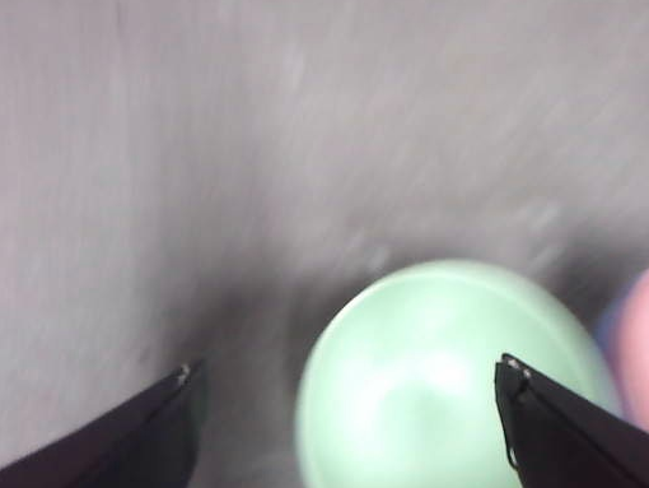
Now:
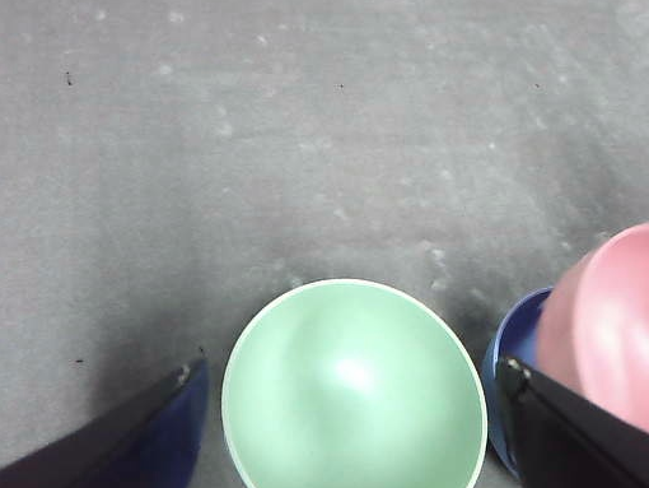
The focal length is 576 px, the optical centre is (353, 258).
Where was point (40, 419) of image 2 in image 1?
hidden
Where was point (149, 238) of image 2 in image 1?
[214, 212]
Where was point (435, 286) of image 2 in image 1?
[539, 260]
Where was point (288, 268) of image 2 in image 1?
[369, 240]
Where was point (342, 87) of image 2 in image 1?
[427, 18]
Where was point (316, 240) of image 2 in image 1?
[398, 208]
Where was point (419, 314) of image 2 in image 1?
[528, 310]
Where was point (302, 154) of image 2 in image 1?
[380, 105]
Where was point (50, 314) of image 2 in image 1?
[112, 301]
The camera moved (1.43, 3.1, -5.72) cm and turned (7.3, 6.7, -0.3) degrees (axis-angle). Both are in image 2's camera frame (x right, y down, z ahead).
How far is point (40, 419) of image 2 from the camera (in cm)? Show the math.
Match in image 1: hidden, so can't triangulate
Depth by eye ≈ 34.1 cm
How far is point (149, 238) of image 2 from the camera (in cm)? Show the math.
Match in image 1: (214, 212)
Lens distortion: small
Without the rotation = (214, 212) rotated by (-7.3, -6.7, 0.3) degrees = (141, 284)
Parallax in y = 284 - 238 = 46 px
Pixels from centre = 284 - 258 = 26 px
Depth = (focal length · move down - pixels from centre · move ahead) / parallax = (576 · 3.1 - 26 · (-5.72)) / 46 = (1785.6 - (-148.72)) / 46 = 1934.32 / 46 = 42.1 cm
